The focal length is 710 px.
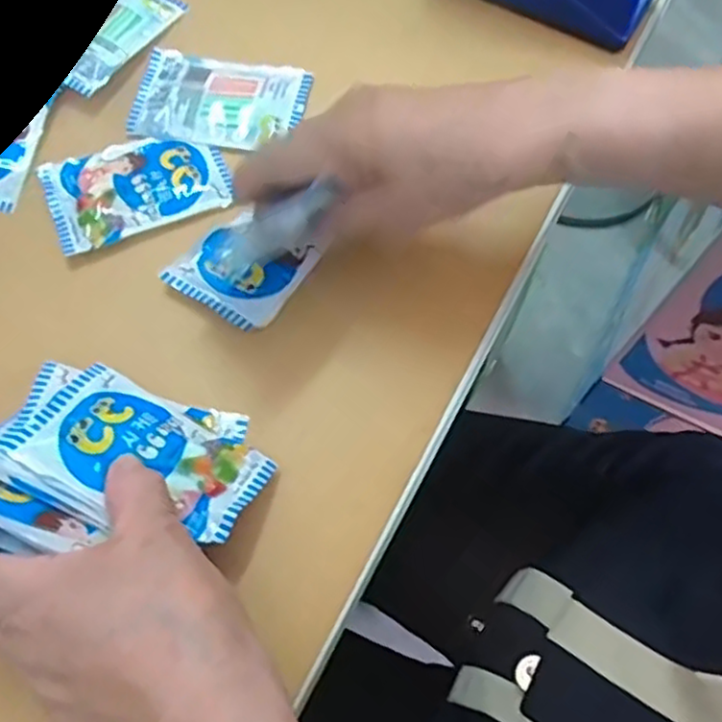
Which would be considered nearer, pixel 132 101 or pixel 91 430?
pixel 91 430

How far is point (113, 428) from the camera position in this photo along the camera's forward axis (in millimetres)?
325

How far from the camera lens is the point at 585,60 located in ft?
1.534

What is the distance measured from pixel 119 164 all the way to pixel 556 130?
0.255 meters

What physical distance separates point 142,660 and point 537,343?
2.930ft

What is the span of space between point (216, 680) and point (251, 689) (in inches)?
0.52

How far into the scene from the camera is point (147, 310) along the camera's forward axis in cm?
38.2

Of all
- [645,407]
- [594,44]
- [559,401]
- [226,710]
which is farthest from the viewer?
[559,401]

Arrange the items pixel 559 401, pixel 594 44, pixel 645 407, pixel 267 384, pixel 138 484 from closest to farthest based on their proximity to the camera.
pixel 138 484 < pixel 267 384 < pixel 594 44 < pixel 645 407 < pixel 559 401

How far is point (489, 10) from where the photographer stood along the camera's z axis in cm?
48.0

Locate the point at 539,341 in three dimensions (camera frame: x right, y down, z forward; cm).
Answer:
(26.7, -3.0, 106.5)

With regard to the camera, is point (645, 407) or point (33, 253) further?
point (645, 407)

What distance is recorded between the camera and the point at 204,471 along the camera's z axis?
0.326 meters

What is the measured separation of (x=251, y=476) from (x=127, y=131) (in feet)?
0.773

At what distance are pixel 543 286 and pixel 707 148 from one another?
769mm

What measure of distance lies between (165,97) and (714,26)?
1223mm

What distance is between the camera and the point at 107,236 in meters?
0.398

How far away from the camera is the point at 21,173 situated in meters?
0.421

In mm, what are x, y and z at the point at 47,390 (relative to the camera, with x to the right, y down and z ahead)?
(-147, 14, 334)

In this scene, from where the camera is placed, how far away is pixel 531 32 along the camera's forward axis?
1.558 ft

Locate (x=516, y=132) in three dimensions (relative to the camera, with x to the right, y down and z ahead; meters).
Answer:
(0.065, -0.096, 0.299)

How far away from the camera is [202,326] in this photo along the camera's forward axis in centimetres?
37.8

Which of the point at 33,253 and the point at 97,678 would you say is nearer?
the point at 97,678
